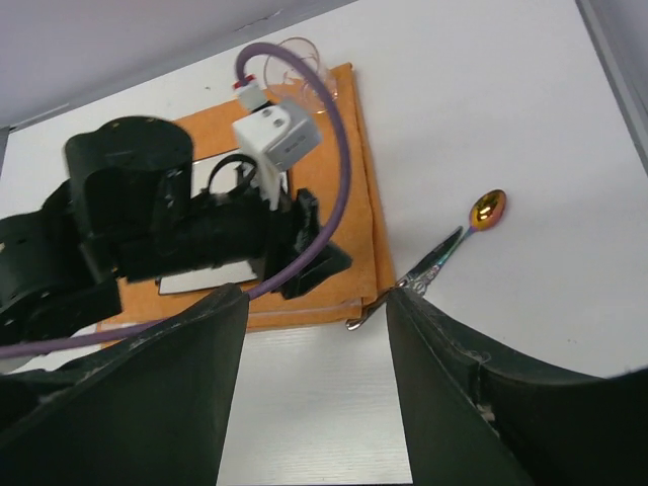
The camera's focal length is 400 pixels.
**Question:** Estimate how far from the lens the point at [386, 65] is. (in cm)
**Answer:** 57.7 centimeters

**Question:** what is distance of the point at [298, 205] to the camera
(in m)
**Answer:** 0.303 meters

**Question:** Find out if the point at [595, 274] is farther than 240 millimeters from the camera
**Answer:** yes

